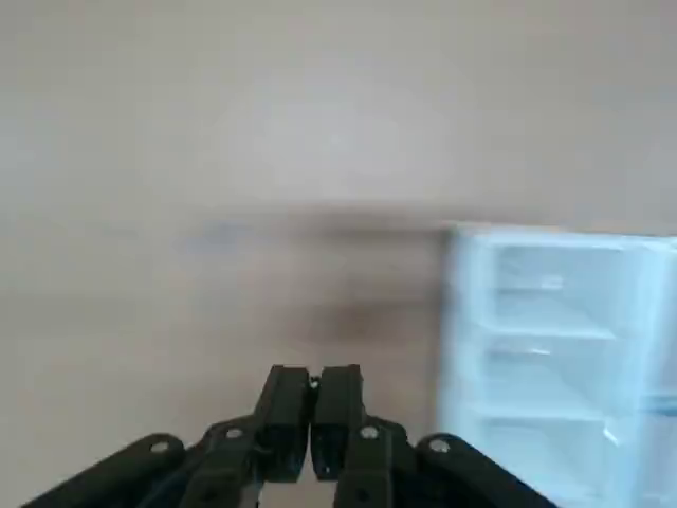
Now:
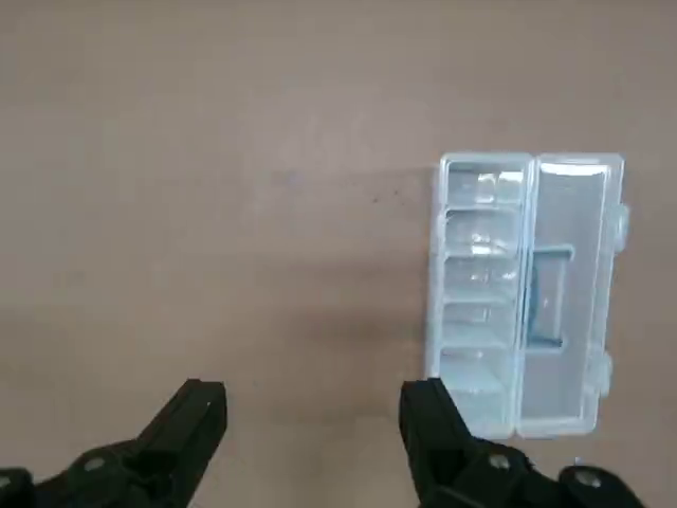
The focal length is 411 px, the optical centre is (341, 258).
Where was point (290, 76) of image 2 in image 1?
[214, 64]
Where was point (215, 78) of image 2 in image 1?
[82, 65]
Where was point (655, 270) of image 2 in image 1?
out of view
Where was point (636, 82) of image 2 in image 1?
out of view
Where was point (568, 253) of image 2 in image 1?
out of view
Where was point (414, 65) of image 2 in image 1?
[435, 47]
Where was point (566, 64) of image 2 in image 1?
out of view
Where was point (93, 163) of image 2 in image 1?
out of view
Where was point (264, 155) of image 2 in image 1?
[173, 200]
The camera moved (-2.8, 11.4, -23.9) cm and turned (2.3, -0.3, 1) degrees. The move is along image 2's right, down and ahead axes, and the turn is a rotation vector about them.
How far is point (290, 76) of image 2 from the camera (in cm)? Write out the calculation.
Same point in image 1: (214, 64)
Lens distortion: small
Corrected for the turn = (214, 64) rotated by (-2.3, 0.3, -1) degrees = (215, 86)
Parallax in x = 215 - 290 = -75 px
Pixels from centre = 215 - 341 = -126 px
Depth = (focal length * move right - pixels from centre * move ahead) / parallax = (411 * (-2.8) - (-126) * (-23.9)) / (-75) = (-1150.8 - 3011.4) / (-75) = -4162.2 / (-75) = 55.5 cm
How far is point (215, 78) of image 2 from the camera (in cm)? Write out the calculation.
Same point in image 1: (82, 65)
Lens distortion: small
Corrected for the turn = (82, 65) rotated by (-2.3, 0.3, -1) degrees = (86, 90)
Parallax in x = 86 - 215 = -129 px
Pixels from centre = 86 - 341 = -255 px
Depth = (focal length * move right - pixels from centre * move ahead) / parallax = (411 * (-2.8) - (-255) * (-23.9)) / (-129) = (-1150.8 - 6094.5) / (-129) = -7245.3 / (-129) = 56.2 cm
